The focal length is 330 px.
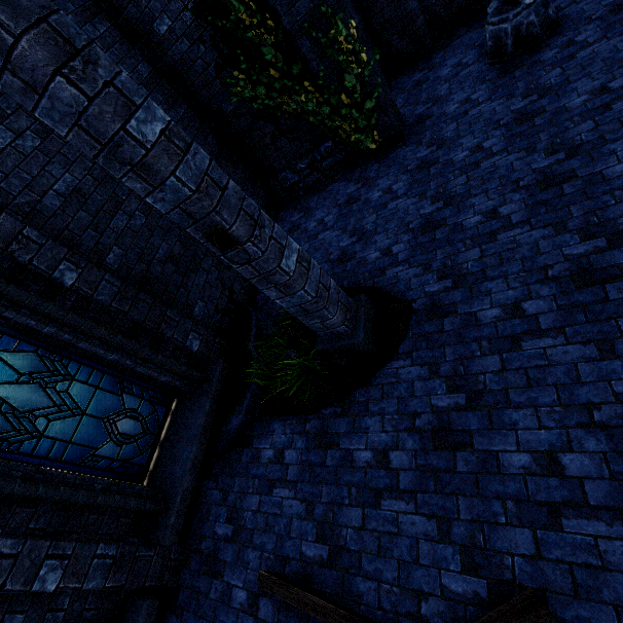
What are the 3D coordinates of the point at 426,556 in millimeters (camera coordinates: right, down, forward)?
(1003, 2143, 2905)

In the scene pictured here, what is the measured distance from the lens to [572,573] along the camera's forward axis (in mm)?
2347

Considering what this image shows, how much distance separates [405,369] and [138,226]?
4.47 m

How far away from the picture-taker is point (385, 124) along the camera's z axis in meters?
6.22

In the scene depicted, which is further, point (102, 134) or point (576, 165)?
point (576, 165)

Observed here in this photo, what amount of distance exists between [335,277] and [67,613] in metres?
5.23

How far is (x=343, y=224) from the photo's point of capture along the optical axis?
20.5ft

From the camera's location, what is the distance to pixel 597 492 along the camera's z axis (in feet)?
8.09

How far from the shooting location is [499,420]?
308cm

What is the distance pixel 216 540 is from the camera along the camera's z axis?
4.35m

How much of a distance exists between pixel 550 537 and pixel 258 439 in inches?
136

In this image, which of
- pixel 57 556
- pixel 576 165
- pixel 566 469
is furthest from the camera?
pixel 576 165

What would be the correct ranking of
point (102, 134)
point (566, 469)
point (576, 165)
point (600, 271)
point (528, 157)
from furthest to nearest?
point (528, 157) → point (576, 165) → point (600, 271) → point (566, 469) → point (102, 134)

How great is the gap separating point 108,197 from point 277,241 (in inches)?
128

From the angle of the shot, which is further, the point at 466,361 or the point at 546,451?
the point at 466,361

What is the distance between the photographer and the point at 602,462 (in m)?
2.53

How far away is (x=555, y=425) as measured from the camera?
9.23ft

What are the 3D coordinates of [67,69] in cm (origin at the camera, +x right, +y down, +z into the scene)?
(-146, -145, 195)

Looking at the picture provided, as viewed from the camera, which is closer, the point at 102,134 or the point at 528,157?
the point at 102,134

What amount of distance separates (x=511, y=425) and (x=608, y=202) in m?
2.61

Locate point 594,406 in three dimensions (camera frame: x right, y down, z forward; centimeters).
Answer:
(234, 78, 272)

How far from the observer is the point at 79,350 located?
14.3 feet

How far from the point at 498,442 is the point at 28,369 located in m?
5.23
